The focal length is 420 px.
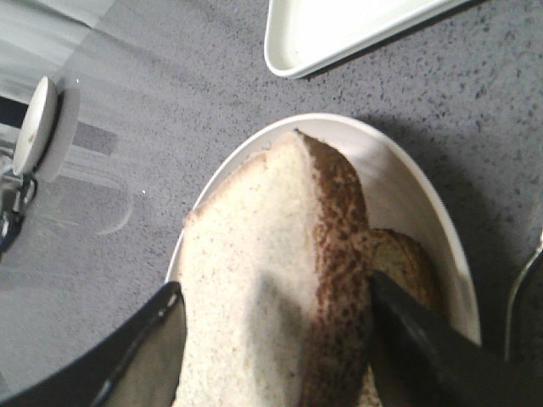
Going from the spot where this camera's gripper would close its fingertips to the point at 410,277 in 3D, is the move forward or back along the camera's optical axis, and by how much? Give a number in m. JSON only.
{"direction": "forward", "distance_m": 0.027}

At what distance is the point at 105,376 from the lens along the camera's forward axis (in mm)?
70

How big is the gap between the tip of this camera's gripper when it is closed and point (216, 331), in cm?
4.8

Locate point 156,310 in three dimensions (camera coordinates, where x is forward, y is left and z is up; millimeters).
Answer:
(94, 25, -26)

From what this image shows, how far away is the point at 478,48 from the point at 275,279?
0.422 feet

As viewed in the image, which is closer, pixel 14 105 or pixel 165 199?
pixel 165 199

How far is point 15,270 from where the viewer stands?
0.746 metres

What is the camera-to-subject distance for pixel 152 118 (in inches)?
17.02

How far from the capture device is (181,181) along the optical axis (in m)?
0.342

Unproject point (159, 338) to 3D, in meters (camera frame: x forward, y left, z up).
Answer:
(0.088, 0.023, -0.031)

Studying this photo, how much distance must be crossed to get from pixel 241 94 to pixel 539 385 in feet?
0.890

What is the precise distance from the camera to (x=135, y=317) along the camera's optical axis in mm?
93

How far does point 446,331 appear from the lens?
82 mm

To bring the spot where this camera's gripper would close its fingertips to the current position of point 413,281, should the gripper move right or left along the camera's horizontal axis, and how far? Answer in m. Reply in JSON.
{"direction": "right", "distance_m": 0.046}

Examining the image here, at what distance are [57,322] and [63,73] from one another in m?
0.626

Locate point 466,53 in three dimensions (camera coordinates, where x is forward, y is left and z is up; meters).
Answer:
(0.175, -0.082, 0.058)

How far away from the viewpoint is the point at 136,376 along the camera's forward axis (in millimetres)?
76

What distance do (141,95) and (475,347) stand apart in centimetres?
46.7

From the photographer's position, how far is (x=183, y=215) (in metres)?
0.323

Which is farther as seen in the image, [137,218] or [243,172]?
[137,218]

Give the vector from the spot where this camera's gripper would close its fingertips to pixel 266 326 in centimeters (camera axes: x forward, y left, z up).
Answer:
(0.2, 0.4, -0.6)

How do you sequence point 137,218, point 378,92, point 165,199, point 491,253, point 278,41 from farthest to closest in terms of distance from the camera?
point 137,218, point 165,199, point 278,41, point 378,92, point 491,253

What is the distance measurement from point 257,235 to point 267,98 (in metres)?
0.160

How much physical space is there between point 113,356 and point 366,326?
54 mm

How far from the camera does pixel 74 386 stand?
2.67 inches

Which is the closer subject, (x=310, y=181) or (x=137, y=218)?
(x=310, y=181)

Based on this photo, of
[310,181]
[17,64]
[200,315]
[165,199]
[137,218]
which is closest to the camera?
[310,181]
